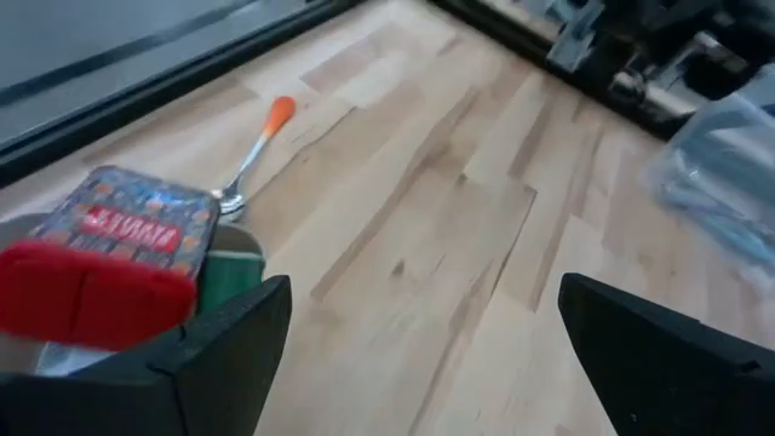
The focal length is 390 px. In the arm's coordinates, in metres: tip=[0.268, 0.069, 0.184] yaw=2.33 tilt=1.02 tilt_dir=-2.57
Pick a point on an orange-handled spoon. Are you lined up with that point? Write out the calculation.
Orange-handled spoon: pixel (230, 198)
Where the gripper would land if lowered straight down: (325, 421)
Offset right in the image ≈ -0.098 m
Offset up in the image ≈ 0.166 m
Image right, in the arm's axes = (cos(yaw), sin(yaw)) = (cos(2.33), sin(2.33)) = (-0.688, 0.725)
Image up, in the arm's axes = (-sin(yaw), cos(yaw)) = (-0.725, -0.688)
Move = offset right * image right + offset up * image up = -0.098 * (-0.688, 0.725) + 0.166 * (-0.725, -0.688) = (-0.053, -0.185) m
New position = tip + move = (0.268, 0.069) + (-0.053, -0.185) = (0.215, -0.116) m
Distance to move = sqrt((-0.053)^2 + (-0.185)^2) = 0.192 m
Lined up (within 0.02 m)? 0.192 >= 0.02, so no
